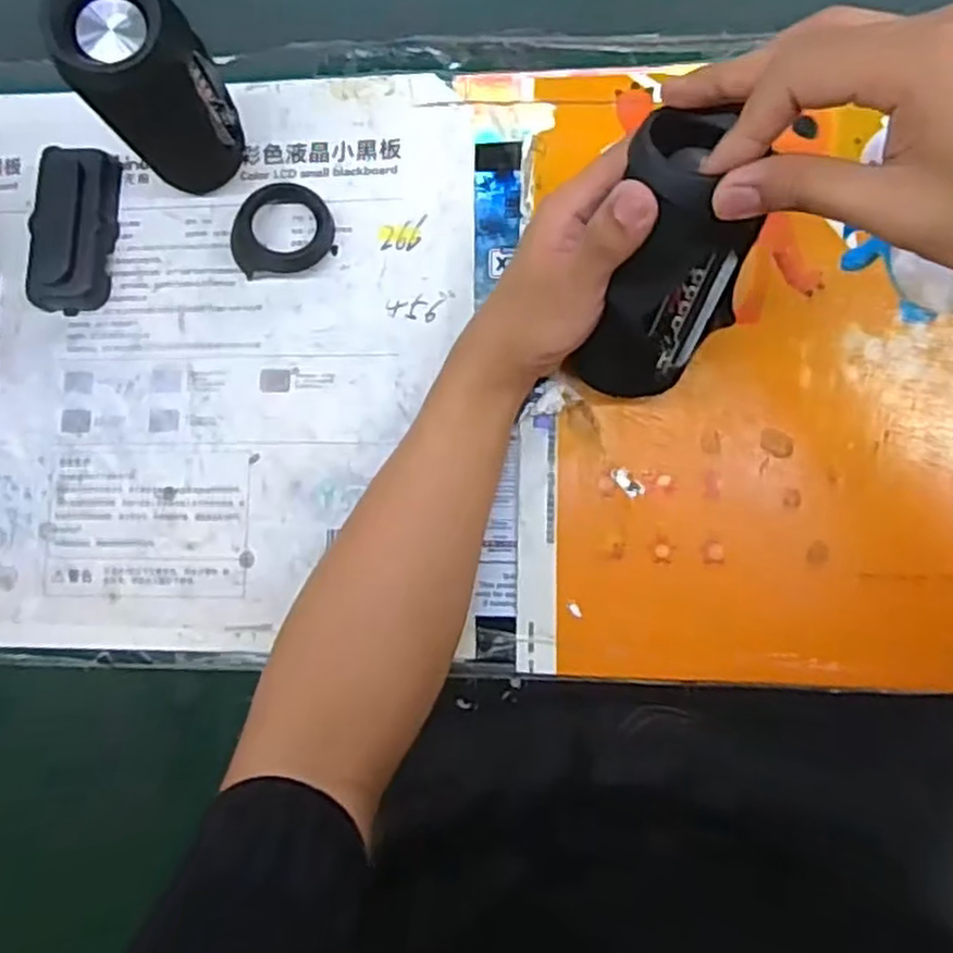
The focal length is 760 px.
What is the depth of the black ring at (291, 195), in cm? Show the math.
Edge pixels: (230, 231), (335, 230)
Real span ≈ 6.7 cm
Span in pixels = √((335 − 230)² + (231 − 230)²) = 105 px
Depth = focal length × real span / span in pixels = 760 × 6.7 / 105 = 48.5 cm
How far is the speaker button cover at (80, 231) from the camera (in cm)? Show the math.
Edge pixels: (78, 148), (69, 316)
Real span ≈ 10.9 cm
Span in pixels = √((78 − 69)² + (316 − 148)²) = 168 px
Depth = focal length × real span / span in pixels = 760 × 10.9 / 168 = 49.3 cm
